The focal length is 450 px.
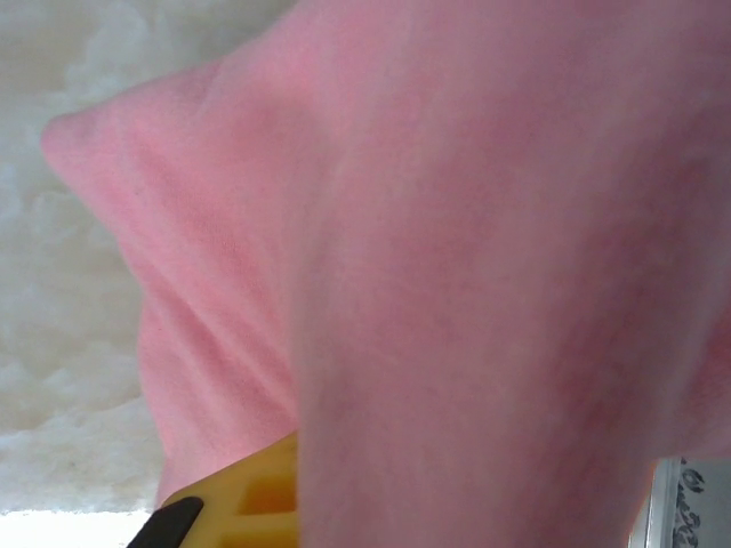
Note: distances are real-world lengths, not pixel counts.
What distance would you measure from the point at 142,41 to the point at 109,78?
0.070 feet

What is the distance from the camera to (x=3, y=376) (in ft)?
0.63

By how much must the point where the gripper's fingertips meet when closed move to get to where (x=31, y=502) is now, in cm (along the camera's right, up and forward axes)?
(-14.7, -6.3, 10.2)

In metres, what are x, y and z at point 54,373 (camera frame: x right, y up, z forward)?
(-0.136, -0.041, 0.194)

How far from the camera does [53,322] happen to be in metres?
0.19

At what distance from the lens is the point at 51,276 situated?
192mm

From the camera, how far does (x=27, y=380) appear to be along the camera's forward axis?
0.19 m

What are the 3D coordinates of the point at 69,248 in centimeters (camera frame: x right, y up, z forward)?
(-12.8, 1.3, 19.2)

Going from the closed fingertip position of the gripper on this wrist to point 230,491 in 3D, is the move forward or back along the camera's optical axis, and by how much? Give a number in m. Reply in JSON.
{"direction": "back", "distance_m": 0.028}

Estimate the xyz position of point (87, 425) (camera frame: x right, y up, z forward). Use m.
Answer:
(-0.123, -0.065, 0.197)

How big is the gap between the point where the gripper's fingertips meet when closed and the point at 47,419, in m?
0.17

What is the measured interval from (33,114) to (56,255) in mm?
60

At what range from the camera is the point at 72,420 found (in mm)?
196

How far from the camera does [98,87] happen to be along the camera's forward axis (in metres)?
0.19

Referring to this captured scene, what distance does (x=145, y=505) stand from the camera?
20.2cm

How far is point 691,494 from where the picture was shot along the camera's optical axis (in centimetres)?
25.4

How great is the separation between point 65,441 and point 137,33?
0.18 metres

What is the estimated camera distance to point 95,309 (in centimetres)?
19.5

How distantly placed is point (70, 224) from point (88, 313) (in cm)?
3.9

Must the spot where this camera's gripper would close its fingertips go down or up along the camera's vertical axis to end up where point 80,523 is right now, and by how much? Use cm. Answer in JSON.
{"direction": "down", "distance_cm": 7.4}

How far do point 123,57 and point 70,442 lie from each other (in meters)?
0.17

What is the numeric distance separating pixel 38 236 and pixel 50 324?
38 millimetres
